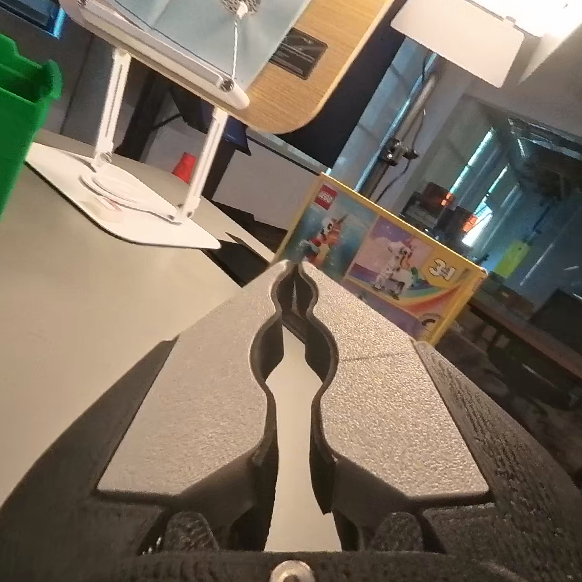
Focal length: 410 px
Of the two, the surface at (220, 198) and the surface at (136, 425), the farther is the surface at (220, 198).
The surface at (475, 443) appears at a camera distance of 7.1 centimetres.
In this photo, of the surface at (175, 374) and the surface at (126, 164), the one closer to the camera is the surface at (175, 374).
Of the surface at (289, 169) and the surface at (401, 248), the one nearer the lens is the surface at (401, 248).
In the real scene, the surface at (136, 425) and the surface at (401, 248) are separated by 34.6 centimetres, point to point.
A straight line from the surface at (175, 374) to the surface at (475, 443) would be 6.0 centimetres long.
